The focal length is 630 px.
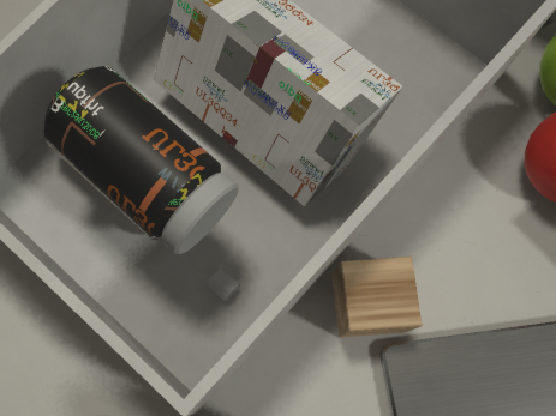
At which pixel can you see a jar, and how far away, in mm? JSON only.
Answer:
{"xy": [138, 157], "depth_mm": 379}

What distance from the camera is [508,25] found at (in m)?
0.510

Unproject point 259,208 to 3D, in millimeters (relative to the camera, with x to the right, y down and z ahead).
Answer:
(-15, 0, 513)

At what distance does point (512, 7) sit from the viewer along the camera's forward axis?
0.494 m

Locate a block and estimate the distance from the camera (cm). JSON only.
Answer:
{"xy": [376, 296], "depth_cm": 44.9}

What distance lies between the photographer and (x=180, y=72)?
487 mm

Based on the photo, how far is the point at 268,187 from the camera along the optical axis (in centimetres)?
51.8

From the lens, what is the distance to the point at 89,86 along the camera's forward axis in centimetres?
38.9

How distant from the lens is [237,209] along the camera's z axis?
51.1 cm

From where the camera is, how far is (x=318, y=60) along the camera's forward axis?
17.47 inches

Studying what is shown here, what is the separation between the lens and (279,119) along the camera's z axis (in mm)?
454
